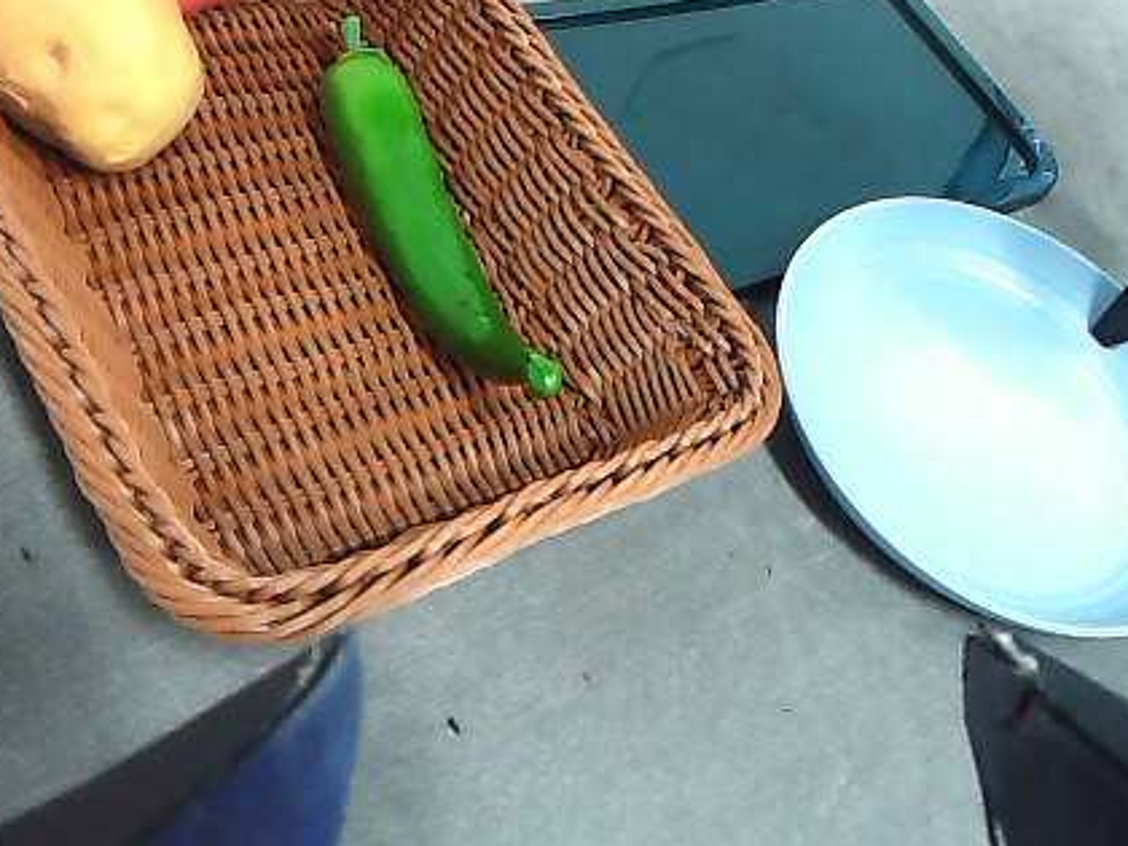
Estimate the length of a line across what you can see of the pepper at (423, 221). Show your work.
Physical size ~ 2.9 cm
Edges: (376, 247), (454, 205)
Size in pixels = sqrt((454 - 376)**2 + (247 - 205)**2) = 89 px
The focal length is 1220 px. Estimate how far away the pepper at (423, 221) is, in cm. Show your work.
Depth = focal length * physical size / size in pixels = 1220 * 2.9 / 89 = 39.8 cm
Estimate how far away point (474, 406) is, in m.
0.392
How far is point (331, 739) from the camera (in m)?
0.117
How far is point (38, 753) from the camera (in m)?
0.303
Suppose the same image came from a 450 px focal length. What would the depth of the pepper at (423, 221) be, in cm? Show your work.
Depth = focal length * physical size / size in pixels = 450 * 2.9 / 89 = 14.7 cm
